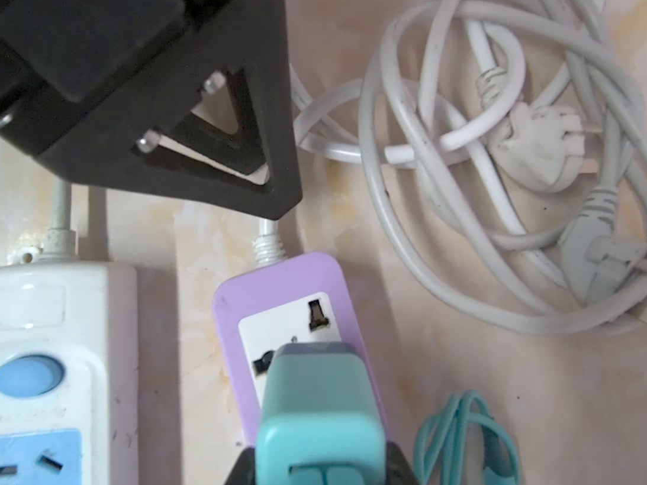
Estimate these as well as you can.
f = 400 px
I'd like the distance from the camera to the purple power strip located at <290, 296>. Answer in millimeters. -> 145 mm
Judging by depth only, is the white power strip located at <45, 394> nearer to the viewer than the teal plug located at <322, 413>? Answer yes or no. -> No
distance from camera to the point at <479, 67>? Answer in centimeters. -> 18.2 cm
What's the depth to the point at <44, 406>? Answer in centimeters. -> 13.3 cm
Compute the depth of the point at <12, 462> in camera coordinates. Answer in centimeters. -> 13.0 cm
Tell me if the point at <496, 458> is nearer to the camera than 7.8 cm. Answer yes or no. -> No
